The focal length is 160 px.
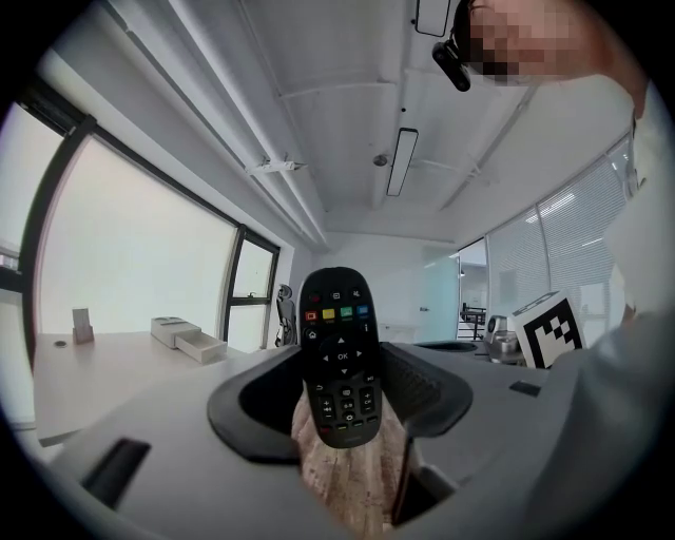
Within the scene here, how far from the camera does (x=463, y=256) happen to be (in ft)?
9.772

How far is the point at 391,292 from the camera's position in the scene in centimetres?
309.8

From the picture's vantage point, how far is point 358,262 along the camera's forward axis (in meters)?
3.324

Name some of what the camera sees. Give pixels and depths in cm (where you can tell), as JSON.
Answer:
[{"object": "black remote control", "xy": [341, 359], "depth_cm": 10.0}, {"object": "white box", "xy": [186, 335]}]

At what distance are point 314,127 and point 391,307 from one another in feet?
10.860

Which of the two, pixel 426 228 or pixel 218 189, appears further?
pixel 426 228

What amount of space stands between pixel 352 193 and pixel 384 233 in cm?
111.0

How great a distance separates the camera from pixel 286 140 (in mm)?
1573

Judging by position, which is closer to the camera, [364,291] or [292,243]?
[364,291]

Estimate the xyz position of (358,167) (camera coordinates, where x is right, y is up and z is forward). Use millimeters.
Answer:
(338, 1774, 2482)

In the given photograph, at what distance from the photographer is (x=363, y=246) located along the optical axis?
3375mm

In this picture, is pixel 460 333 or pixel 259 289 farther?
pixel 460 333

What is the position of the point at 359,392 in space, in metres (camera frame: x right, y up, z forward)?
(0.014, -0.084, 0.092)

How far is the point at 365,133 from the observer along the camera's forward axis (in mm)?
1812

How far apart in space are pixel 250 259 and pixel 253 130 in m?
1.550

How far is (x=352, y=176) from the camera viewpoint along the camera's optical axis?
8.924ft

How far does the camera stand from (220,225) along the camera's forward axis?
143.0 cm

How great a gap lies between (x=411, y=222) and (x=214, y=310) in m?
3.852
